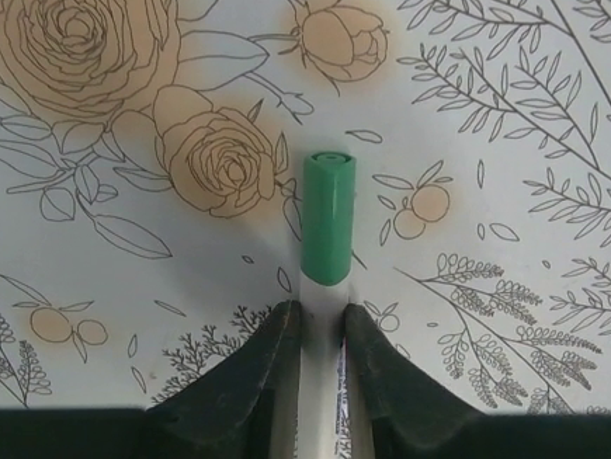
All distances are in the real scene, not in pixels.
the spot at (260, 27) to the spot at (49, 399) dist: 12 centimeters
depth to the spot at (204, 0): 12 centimeters
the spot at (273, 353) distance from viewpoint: 10 centimeters
